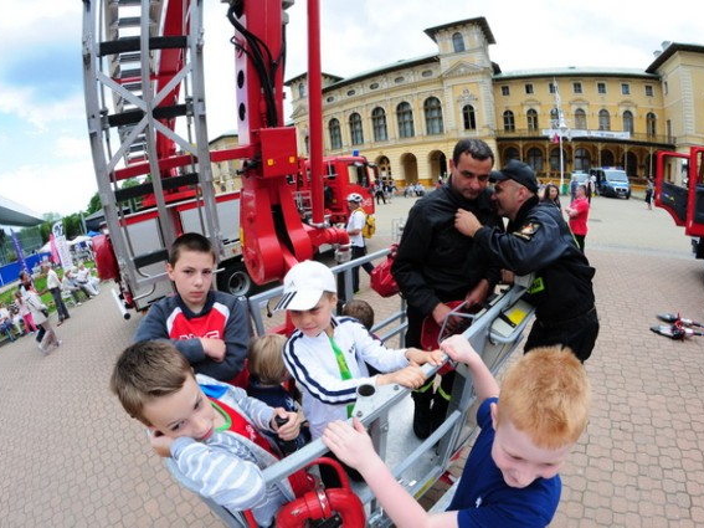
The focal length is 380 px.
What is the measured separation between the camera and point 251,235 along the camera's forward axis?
3.47 metres

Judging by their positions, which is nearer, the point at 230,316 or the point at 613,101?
the point at 230,316

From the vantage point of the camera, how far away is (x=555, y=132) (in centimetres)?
3228

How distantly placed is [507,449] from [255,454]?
94 cm

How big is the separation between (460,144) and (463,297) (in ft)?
3.11

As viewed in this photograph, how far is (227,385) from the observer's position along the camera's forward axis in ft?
5.88

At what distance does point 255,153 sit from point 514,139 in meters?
41.0

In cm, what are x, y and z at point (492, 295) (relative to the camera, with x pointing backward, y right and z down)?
(-258, 93, 21)

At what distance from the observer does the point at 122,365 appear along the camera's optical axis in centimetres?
129

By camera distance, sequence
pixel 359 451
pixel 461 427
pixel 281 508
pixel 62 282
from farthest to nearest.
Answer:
pixel 62 282
pixel 461 427
pixel 281 508
pixel 359 451

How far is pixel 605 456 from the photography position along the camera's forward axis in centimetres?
310

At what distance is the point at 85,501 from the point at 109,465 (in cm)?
42

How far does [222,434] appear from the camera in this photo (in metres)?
1.40

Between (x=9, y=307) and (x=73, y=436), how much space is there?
912cm

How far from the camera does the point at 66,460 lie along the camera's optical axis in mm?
3930

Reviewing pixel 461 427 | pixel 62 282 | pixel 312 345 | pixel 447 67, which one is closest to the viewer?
pixel 312 345

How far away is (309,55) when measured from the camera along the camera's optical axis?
3234 millimetres

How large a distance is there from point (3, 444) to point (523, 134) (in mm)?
43354

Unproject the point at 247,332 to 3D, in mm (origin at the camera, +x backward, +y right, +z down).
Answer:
(-2210, -607, 396)

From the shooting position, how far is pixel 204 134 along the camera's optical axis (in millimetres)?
3030

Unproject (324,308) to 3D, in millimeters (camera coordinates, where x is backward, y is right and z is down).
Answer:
(-1736, -125, 202)

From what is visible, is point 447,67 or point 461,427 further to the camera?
point 447,67

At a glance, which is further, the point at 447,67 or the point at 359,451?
the point at 447,67
